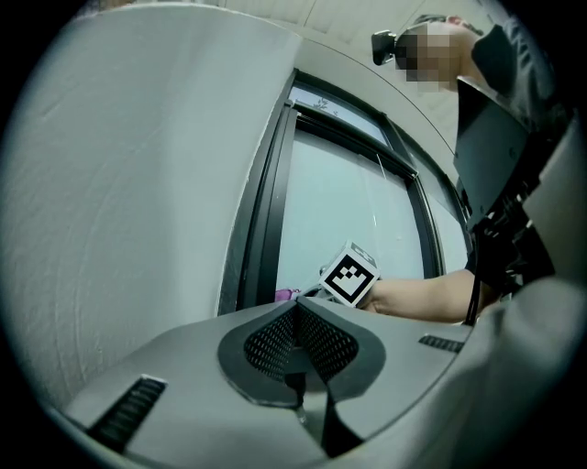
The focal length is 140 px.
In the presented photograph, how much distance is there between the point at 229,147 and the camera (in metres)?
0.29

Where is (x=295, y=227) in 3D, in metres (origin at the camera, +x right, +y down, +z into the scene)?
(0.002, -0.019, 0.386)

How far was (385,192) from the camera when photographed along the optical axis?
0.59 m

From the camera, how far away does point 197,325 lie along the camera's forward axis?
0.06 metres

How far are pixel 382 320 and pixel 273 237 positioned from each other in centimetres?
23.7

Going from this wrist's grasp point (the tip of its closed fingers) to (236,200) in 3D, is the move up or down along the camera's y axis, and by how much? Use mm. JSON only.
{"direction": "up", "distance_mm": 121}

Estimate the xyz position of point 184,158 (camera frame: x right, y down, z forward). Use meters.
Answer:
(-0.253, -0.174, 0.244)

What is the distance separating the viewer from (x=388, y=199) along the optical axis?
58.4 cm

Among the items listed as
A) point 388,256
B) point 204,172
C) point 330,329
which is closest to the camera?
point 330,329

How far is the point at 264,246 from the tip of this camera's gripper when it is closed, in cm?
17.5

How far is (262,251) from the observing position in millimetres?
265

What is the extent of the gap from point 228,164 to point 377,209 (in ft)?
1.85

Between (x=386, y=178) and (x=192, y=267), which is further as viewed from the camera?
(x=386, y=178)

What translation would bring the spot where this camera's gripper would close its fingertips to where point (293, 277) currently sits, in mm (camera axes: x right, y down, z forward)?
(-13, 55, 232)

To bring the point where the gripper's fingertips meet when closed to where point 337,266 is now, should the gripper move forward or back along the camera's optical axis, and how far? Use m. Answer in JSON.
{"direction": "forward", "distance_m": 0.076}

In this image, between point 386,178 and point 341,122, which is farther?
point 386,178

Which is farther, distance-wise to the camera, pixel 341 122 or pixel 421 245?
pixel 421 245

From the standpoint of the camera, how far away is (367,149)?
1.897ft

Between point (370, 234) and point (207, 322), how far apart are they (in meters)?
0.53

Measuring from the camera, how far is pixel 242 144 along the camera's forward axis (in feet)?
0.98

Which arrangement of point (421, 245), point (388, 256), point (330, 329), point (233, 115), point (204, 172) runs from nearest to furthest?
point (330, 329), point (204, 172), point (233, 115), point (388, 256), point (421, 245)

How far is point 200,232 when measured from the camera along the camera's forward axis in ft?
0.71

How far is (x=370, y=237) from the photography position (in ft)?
1.54

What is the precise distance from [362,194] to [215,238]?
0.54 metres

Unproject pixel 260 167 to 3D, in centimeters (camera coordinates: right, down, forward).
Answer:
(-7.8, -15.6, 29.5)

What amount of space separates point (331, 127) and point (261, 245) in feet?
1.93

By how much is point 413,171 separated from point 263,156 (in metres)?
0.87
